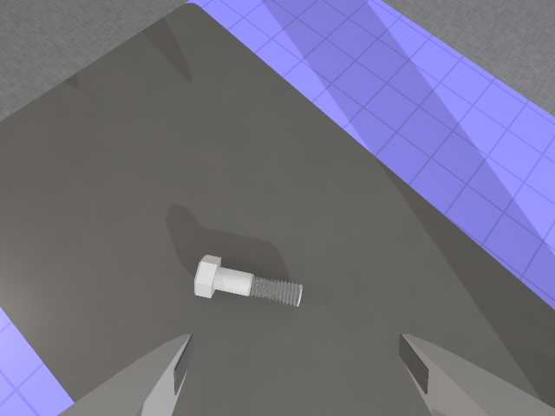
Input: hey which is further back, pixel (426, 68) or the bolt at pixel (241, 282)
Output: pixel (426, 68)
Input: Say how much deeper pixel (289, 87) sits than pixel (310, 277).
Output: 54mm
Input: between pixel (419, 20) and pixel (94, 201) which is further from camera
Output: pixel (419, 20)
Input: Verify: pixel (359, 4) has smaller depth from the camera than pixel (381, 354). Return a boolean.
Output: false
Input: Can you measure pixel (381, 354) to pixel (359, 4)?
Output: 330mm
